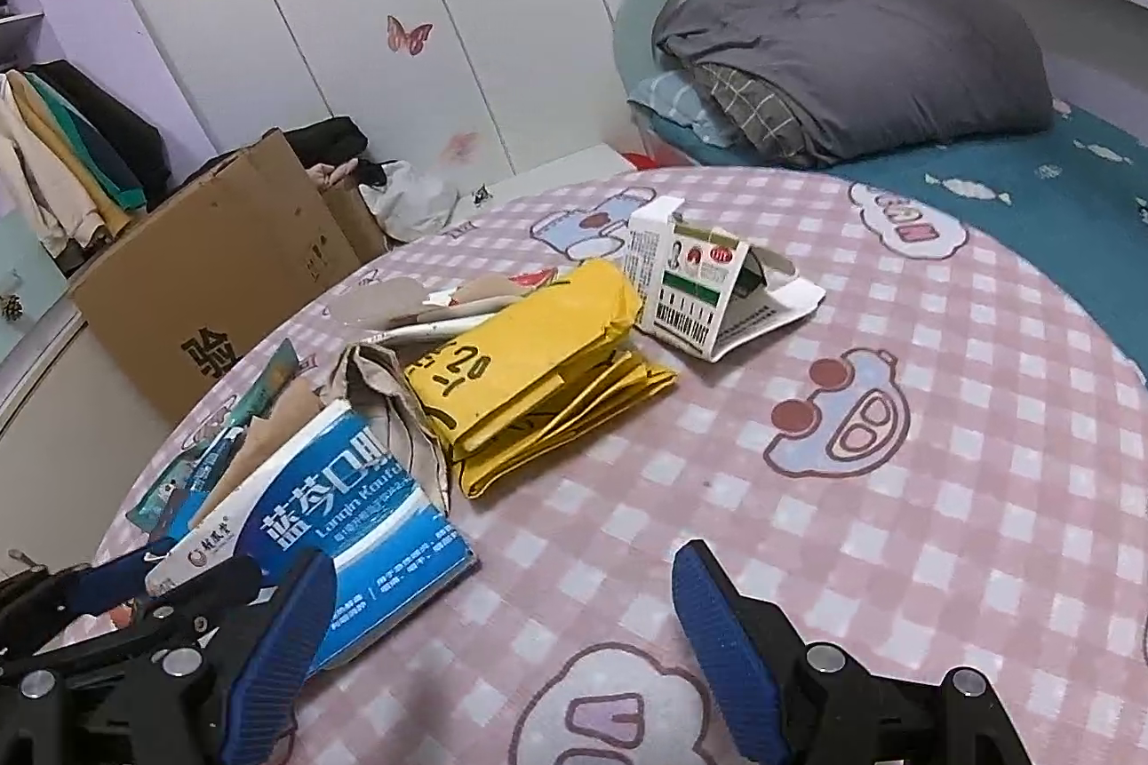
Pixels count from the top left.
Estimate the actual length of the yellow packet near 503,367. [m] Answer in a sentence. A ruler laid along the yellow packet near 503,367 would read about 0.087 m.
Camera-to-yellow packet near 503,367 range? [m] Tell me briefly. The yellow packet near 503,367 sits 0.187 m from the camera.
